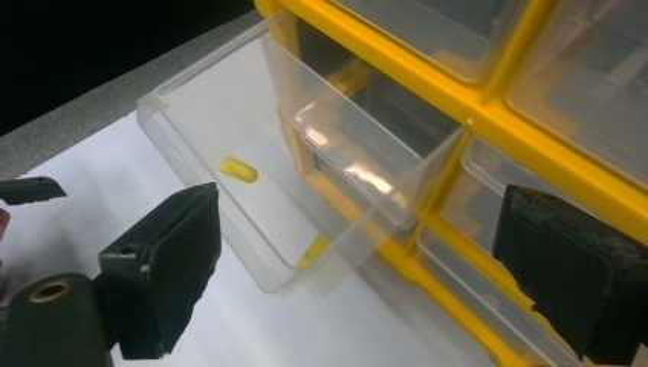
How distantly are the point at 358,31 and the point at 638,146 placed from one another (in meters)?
0.108

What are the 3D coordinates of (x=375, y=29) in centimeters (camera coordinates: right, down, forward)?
(2.3, -6.7, 14.5)

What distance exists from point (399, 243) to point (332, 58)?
160 millimetres

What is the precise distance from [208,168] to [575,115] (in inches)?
5.26

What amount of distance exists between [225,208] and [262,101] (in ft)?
0.374

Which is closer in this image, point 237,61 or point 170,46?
point 237,61

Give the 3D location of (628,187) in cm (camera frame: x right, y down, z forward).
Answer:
(9.5, 0.1, 10.3)

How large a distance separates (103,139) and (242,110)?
0.947ft

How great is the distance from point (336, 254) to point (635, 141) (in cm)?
9.9

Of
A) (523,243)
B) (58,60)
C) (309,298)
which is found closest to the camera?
(523,243)

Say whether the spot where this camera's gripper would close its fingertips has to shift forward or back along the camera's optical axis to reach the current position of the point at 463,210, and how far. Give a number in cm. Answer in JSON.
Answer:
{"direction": "forward", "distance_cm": 6.7}

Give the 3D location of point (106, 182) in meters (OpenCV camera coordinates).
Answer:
(-0.247, 0.000, 0.375)

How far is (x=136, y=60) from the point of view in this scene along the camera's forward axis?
46.22 inches

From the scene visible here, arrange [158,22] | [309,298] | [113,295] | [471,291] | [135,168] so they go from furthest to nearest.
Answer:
[158,22] → [135,168] → [309,298] → [471,291] → [113,295]

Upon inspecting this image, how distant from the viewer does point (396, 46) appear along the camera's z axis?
14.1 cm

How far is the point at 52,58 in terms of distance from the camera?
1009 mm

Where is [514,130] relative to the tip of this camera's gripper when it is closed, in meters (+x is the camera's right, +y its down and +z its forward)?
(0.059, -0.025, 0.005)

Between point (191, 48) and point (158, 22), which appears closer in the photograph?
point (158, 22)

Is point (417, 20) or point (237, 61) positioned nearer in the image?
point (417, 20)

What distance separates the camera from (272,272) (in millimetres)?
116

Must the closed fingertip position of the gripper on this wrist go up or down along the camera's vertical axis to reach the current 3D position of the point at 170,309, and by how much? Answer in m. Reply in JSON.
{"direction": "down", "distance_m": 0.019}

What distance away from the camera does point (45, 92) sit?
3.489 ft

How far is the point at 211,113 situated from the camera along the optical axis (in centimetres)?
19.5

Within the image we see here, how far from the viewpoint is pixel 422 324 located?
0.928 feet

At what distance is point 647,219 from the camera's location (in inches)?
3.91

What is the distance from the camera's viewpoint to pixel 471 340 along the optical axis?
27.4 cm

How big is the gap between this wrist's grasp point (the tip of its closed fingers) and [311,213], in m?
0.229
